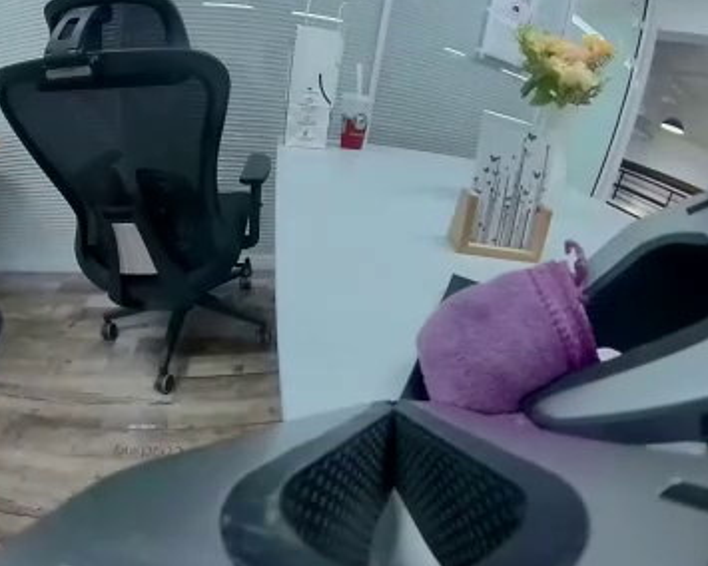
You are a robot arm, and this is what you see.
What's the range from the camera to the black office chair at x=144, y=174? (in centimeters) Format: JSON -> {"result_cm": 56.9}
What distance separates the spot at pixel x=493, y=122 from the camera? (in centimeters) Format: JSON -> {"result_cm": 25.1}
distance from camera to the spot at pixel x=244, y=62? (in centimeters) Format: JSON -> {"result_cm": 102.8}
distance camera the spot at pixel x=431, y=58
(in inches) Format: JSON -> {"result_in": 45.5}
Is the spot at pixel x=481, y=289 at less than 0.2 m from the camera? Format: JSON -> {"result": true}
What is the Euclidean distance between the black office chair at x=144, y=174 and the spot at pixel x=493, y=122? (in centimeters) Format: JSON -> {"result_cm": 67.9}
